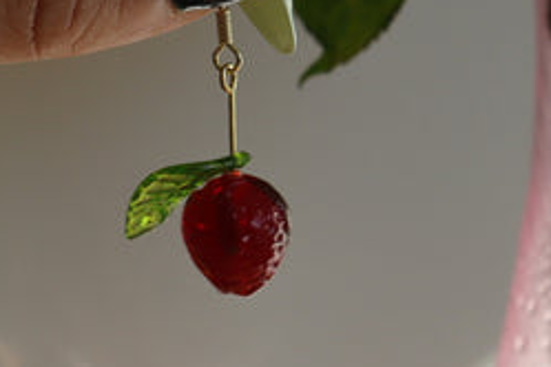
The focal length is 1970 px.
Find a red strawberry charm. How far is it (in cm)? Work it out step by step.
Location: (217, 219)
Opposite edges: (147, 177), (282, 257)
Size in the image = √((282 - 147)² + (257 - 177)²) = 157 px
True size ≈ 1.8 cm
Depth = focal length · true size / size in the image = 1970 · 1.8 / 157 = 22.6 cm
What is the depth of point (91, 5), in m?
0.21
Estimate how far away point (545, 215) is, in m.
0.28
